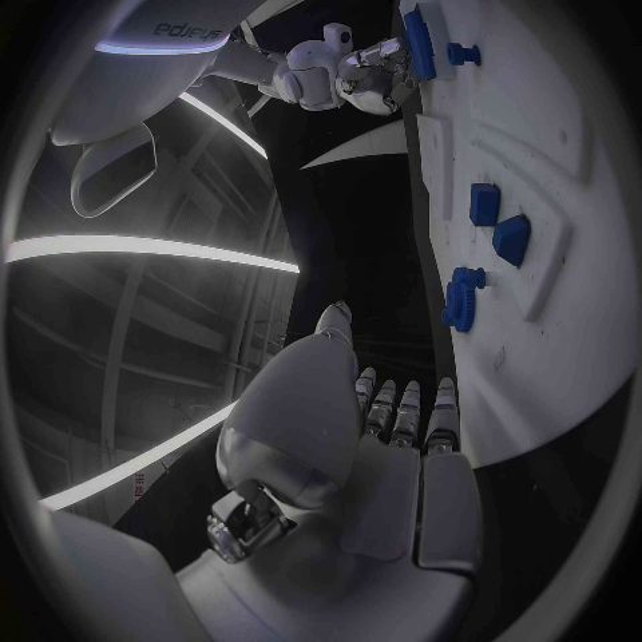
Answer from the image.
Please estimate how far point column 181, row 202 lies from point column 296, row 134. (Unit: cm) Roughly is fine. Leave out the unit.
195
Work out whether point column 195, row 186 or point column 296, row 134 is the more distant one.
point column 195, row 186
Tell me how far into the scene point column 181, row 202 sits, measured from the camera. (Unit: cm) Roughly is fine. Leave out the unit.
182
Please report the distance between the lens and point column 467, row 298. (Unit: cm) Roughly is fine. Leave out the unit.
13
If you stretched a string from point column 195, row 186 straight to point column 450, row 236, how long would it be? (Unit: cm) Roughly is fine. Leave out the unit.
302
